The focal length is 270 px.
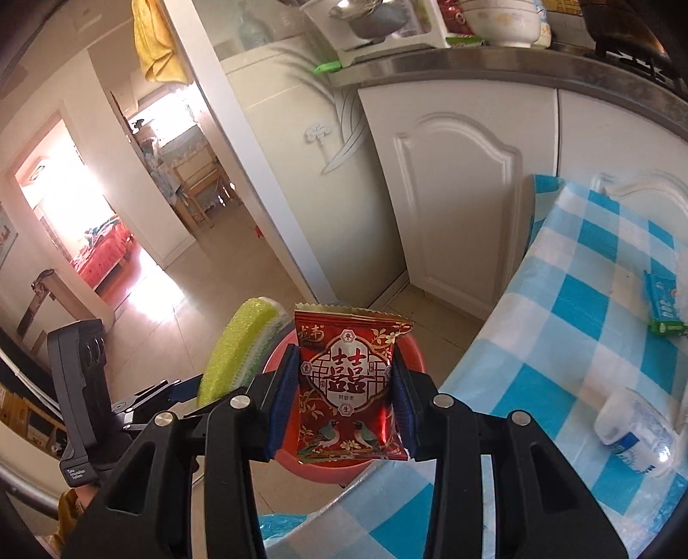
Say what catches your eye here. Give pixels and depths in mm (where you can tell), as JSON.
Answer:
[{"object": "small clear plastic bottle", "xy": [636, 434]}, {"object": "green packet", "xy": [664, 309]}, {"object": "sponge", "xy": [237, 353]}, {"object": "red foil snack packet", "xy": [350, 388], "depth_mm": 102}, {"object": "blue-and-white checked cloth", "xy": [581, 321]}]

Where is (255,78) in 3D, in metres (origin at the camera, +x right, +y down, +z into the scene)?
(-0.184, -0.422, 0.395)

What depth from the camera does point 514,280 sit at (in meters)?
0.217

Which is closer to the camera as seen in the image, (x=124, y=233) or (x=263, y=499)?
(x=263, y=499)

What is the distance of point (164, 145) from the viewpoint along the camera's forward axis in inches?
62.47

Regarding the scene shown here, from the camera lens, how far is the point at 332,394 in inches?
4.01

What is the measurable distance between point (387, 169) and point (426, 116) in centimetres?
19.3

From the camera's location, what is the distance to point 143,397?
0.174 meters

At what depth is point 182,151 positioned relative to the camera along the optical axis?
1.678 meters

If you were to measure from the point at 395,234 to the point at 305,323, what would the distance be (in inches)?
30.96

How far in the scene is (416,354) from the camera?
0.940ft

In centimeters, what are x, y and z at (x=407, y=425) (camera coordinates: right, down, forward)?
(2.0, 4.5, 7.4)

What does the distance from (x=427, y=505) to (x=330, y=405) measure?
0.113m

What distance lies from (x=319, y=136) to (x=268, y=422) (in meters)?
0.608

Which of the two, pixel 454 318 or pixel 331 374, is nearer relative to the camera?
pixel 331 374

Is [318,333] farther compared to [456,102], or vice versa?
[456,102]

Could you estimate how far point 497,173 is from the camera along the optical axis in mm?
375

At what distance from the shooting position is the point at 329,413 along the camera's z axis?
9.9cm
